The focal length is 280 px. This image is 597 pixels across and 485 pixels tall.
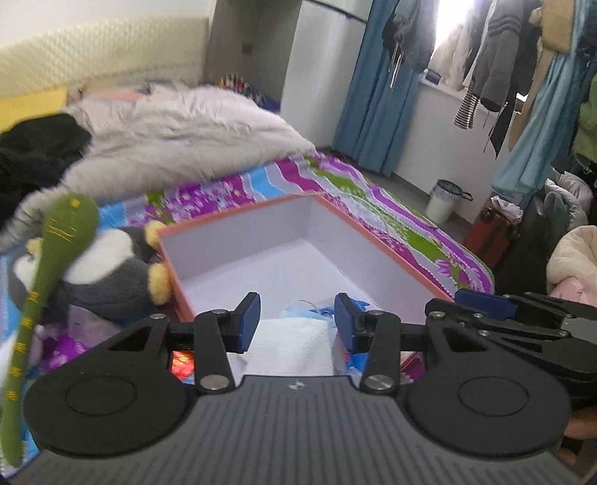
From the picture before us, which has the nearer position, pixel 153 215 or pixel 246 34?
pixel 153 215

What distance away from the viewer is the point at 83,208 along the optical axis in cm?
32.0

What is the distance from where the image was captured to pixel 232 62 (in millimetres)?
1768

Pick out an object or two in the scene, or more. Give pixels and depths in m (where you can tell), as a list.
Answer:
- plush penguin (108, 269): 0.313 m
- shaggy grey blanket (179, 137)
- white quilted cloth (294, 347): 0.301 m
- box (377, 243): 0.443 m
- long green felt snake (49, 261)

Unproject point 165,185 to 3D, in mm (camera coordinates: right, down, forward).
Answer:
(-308, -116, 594)

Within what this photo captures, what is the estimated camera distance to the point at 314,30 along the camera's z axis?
61.58 inches

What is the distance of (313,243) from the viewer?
0.58 meters

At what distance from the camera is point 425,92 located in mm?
1860

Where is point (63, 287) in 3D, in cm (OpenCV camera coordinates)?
(-33.0, 7.5, 28.4)

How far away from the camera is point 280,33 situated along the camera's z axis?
1.57 m

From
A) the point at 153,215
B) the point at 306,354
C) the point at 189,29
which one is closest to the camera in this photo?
the point at 306,354

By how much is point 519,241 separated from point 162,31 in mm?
2502

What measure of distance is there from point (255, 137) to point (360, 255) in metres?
0.61

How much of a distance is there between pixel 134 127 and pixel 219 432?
0.98m

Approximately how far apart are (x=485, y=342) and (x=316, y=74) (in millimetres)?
2177

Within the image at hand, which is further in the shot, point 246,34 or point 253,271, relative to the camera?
point 246,34

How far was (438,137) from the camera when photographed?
1943mm

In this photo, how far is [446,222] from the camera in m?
1.98
